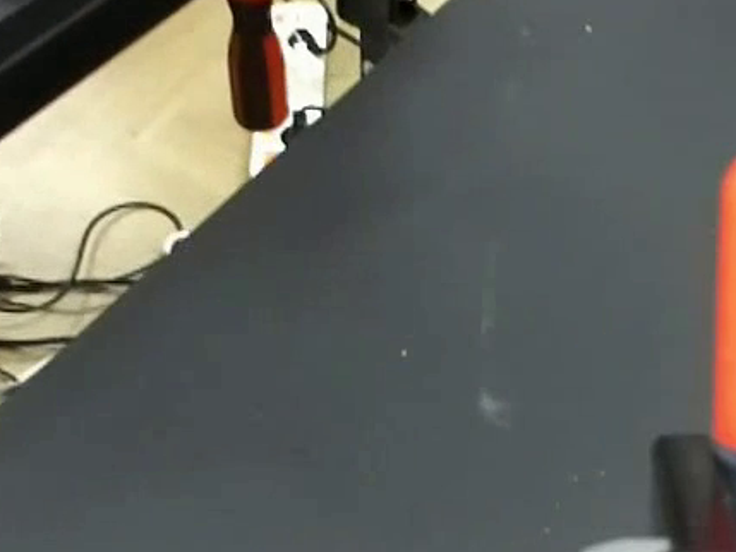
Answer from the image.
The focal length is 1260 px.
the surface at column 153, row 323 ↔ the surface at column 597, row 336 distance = 143 mm.
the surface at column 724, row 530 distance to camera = 134 mm.
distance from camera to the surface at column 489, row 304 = 421 mm.
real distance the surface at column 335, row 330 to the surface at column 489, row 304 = 52 mm.
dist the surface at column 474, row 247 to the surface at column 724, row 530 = 306 mm.
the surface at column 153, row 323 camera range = 413 mm.
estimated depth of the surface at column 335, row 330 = 413 mm.
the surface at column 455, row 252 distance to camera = 435 mm.
